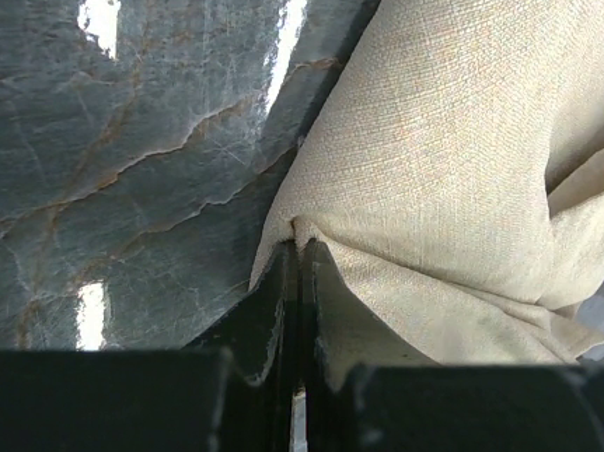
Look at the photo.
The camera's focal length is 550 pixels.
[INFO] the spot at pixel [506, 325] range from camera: 23.2 centimetres
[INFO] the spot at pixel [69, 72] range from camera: 9.8 centimetres
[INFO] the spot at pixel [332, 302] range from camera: 9.8 centimetres
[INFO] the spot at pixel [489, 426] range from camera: 3.2 centimetres
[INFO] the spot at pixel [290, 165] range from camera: 14.4 centimetres
